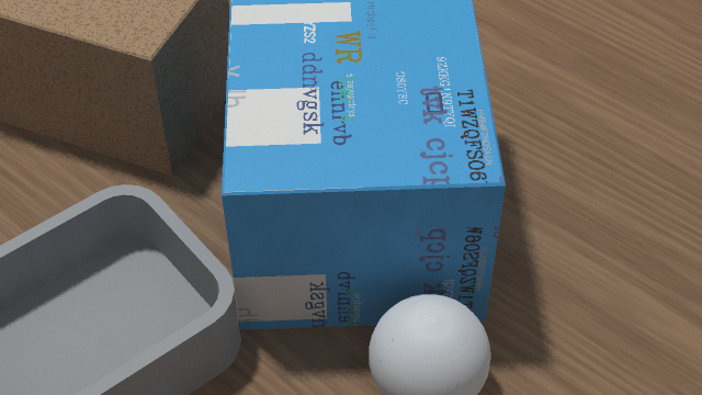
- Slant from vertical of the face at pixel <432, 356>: 55°
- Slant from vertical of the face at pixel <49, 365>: 90°
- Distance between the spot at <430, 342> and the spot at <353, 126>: 2.9 inches
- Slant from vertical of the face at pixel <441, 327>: 80°
